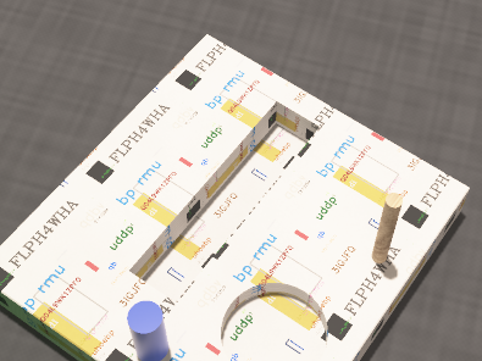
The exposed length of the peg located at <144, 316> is 3 centimeters.
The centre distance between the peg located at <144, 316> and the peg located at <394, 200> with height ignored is 9 centimeters.
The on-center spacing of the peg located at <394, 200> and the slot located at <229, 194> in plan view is 6 centimeters.
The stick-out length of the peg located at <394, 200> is 4 centimeters.
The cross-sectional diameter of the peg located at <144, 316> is 1 centimeter.
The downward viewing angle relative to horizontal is 60°.
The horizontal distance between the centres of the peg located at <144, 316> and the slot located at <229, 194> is 7 centimeters.
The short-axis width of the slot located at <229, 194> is 2 centimeters.
